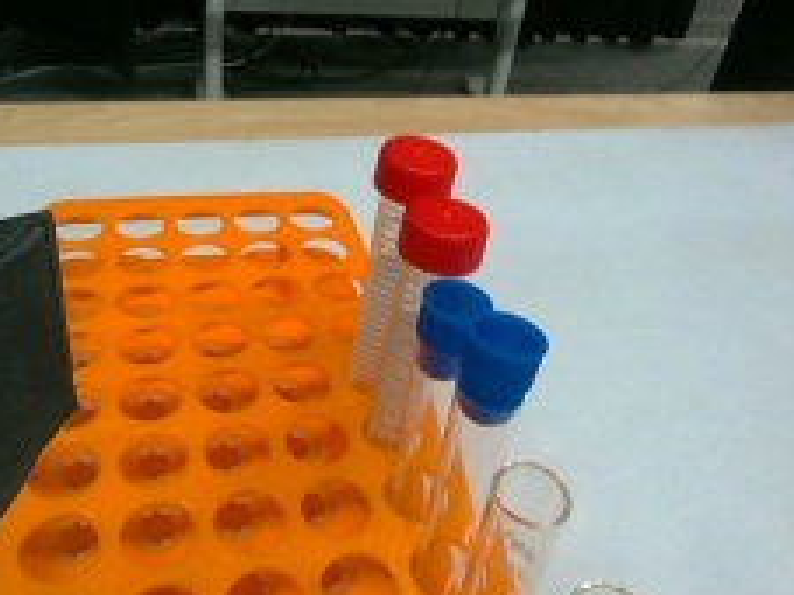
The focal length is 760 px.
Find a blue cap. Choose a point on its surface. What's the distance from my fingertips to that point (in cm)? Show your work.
Where the fingertips would meet: at (437, 259), depth ≈ 11.2 cm
Blue cap: at (452, 306), depth ≈ 17.0 cm
Forward = object depth − fingertip depth = 17.0 − 11.2 = 5.8 cm
Right of the fingertips ≈ 0.9 cm
Down from the fingertips ≈ 1.4 cm
Straight-line distance = √(forward² + right² + down²) = √(5.8² + 0.9² + 1.4²) = 6.0 cm
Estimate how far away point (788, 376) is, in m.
0.338
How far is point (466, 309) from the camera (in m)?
0.169
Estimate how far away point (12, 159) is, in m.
0.403
